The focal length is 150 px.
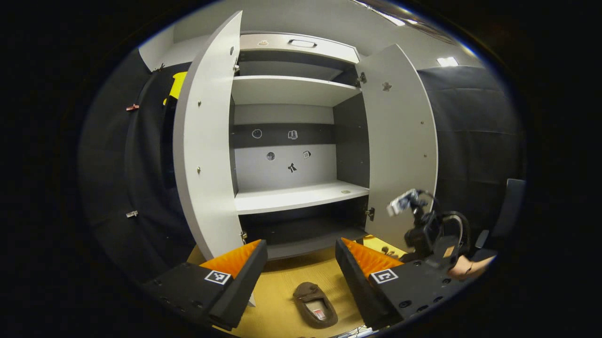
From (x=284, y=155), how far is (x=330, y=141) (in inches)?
10.06

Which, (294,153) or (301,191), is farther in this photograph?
(294,153)

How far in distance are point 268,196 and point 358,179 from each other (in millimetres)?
375

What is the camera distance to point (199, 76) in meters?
0.123

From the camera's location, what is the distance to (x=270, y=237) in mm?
516

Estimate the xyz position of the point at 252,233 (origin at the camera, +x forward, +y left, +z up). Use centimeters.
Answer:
(54.7, 19.5, -28.4)

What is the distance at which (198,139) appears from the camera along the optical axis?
161 mm

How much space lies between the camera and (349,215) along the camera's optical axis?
63.9 centimetres

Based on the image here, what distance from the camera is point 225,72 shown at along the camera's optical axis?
0.243 m

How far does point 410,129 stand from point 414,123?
23 millimetres

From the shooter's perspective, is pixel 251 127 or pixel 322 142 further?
pixel 322 142

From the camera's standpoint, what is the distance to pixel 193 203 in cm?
13.0

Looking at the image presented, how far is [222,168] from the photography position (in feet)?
0.952

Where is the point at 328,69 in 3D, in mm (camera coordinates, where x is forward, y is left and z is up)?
(555, -137, 560)

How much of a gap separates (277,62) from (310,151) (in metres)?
0.517

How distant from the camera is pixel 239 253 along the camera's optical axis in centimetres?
11.0

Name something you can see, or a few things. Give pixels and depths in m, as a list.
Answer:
- cabinet (301, 197): 0.501 m

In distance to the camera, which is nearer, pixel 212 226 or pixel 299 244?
pixel 212 226
